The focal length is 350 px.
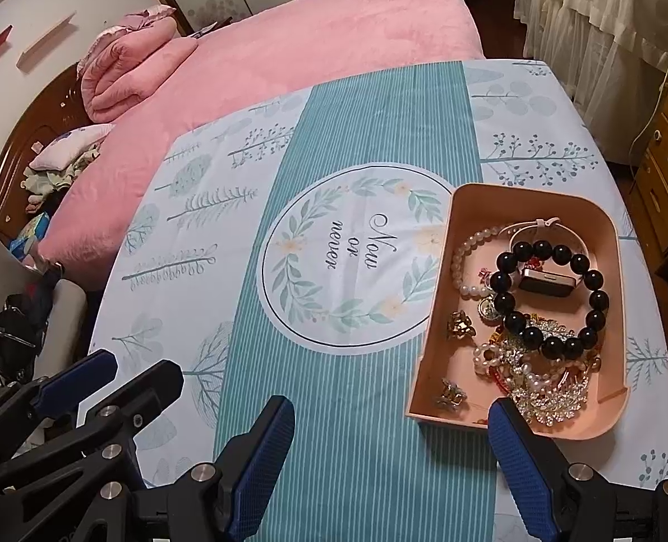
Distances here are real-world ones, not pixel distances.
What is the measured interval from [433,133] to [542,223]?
0.601ft

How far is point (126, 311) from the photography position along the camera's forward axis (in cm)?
40.5

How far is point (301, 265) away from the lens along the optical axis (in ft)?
1.07

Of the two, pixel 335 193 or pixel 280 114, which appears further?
pixel 280 114

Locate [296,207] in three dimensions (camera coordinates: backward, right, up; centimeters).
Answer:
(-36.9, -4.1, 6.9)

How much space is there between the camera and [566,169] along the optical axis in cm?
28.0

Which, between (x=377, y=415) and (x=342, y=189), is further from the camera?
(x=342, y=189)

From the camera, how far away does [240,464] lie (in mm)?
76

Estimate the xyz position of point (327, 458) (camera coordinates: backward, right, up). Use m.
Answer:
(-0.229, -0.009, -0.138)

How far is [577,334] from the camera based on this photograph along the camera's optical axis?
0.666ft

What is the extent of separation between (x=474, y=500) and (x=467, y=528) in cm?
2.2

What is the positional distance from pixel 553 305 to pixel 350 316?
16.3 cm

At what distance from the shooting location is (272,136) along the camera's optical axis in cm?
46.7

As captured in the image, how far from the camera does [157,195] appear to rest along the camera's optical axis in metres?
0.52

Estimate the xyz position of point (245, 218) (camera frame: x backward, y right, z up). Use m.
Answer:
(-0.391, -0.103, 0.062)

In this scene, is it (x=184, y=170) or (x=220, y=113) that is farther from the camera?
(x=220, y=113)

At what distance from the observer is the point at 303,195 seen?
0.37 m

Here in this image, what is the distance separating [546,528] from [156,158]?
1139 mm

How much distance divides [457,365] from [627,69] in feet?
3.65

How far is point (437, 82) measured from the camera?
0.42 metres

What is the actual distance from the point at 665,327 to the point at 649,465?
3.002 feet

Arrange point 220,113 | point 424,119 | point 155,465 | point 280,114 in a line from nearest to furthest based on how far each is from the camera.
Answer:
point 155,465
point 424,119
point 280,114
point 220,113

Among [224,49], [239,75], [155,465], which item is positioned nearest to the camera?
[155,465]
